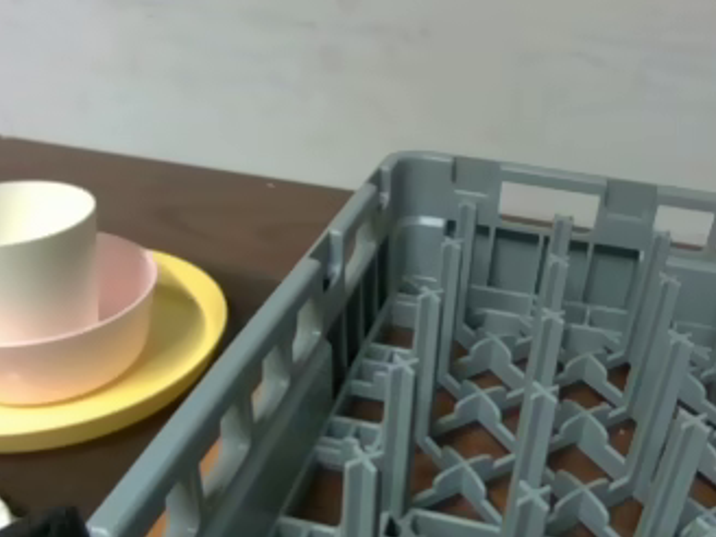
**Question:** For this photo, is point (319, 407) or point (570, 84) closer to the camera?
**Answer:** point (319, 407)

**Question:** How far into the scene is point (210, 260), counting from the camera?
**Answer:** approximately 0.514 m

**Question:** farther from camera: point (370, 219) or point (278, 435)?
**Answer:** point (370, 219)

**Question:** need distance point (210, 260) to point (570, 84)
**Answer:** approximately 0.301 m

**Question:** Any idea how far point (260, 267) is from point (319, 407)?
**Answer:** approximately 0.195 m

